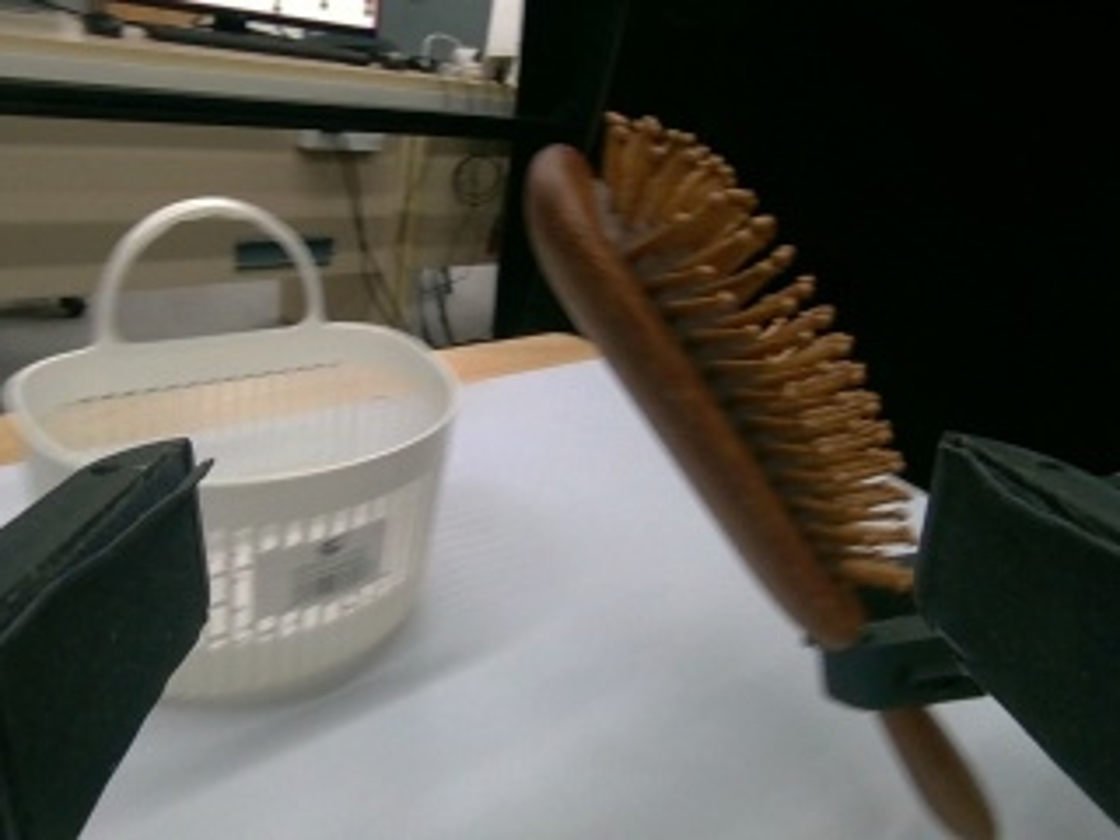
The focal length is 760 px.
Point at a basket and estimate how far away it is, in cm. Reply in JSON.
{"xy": [313, 404], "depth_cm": 34.7}
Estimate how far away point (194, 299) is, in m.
2.183
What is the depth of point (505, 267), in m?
1.548
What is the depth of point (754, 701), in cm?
31.1
